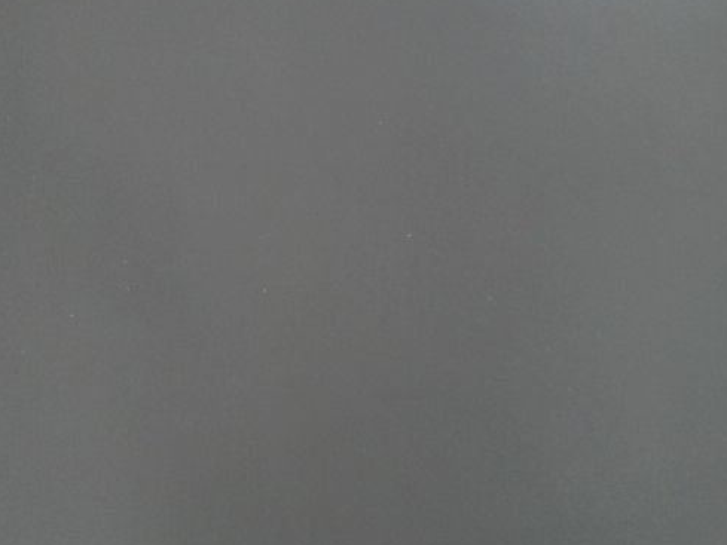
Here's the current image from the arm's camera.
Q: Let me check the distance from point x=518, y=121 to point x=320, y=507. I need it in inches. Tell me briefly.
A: Measured point to point, point x=518, y=121 and point x=320, y=507 are 7.4 inches apart.
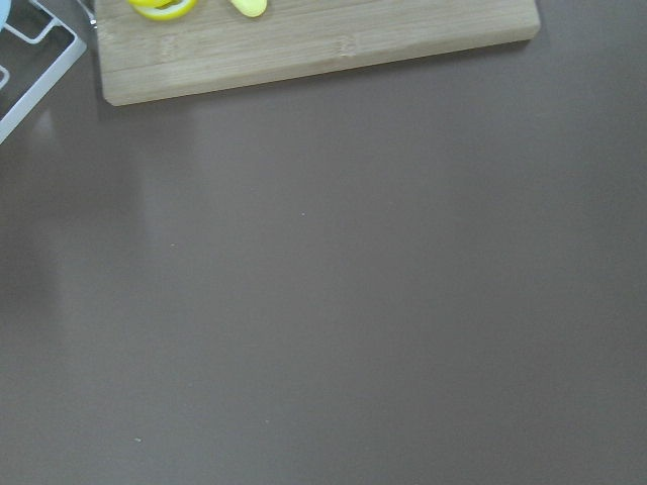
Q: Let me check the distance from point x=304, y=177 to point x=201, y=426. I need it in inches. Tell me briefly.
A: Measured point to point, point x=304, y=177 and point x=201, y=426 are 7.7 inches apart.
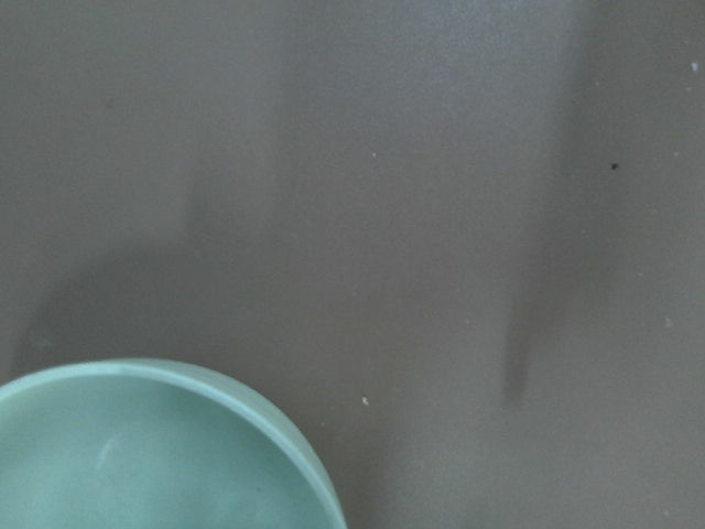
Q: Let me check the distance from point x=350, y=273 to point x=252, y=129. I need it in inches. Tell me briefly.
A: Measured point to point, point x=350, y=273 and point x=252, y=129 are 2.5 inches apart.
